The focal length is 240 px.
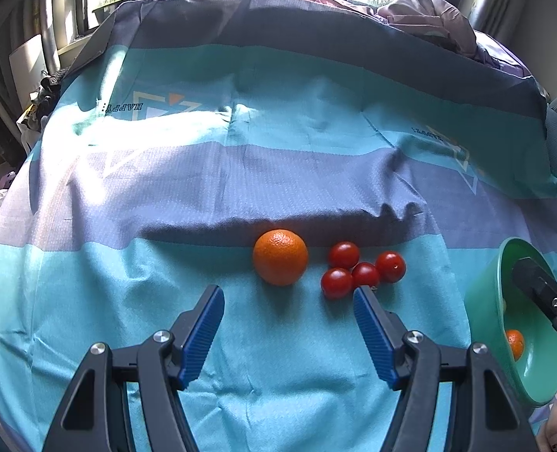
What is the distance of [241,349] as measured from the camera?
0.166 meters

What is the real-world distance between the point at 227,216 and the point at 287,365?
13.1 centimetres

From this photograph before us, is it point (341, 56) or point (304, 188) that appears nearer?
point (304, 188)

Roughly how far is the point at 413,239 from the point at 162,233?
24.1 centimetres

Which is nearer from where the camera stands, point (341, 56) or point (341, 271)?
point (341, 271)

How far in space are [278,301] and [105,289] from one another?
145mm

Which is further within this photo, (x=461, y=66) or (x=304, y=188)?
(x=461, y=66)

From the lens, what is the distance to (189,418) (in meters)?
0.125

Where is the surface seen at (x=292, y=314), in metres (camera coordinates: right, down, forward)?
(0.011, 0.073, 0.188)

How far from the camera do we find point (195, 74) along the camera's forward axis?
344 millimetres

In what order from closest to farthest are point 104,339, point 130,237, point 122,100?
point 104,339, point 130,237, point 122,100

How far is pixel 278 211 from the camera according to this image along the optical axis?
21.0 centimetres

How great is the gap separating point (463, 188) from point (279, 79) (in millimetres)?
376

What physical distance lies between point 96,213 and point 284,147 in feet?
0.802

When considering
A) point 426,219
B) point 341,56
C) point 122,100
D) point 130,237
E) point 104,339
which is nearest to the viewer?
point 104,339

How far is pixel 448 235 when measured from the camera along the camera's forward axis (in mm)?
253

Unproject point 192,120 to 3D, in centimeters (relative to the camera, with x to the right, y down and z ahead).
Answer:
(-13.1, -15.9, 31.7)

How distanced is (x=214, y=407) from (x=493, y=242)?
0.421 m

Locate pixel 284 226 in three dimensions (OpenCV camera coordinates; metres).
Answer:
(0.005, 0.000, 0.206)

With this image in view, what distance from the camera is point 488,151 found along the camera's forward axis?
404mm

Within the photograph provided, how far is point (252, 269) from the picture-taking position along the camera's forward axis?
0.205 metres

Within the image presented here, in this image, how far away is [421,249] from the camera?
0.688 feet

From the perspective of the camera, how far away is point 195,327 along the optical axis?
8.3 centimetres
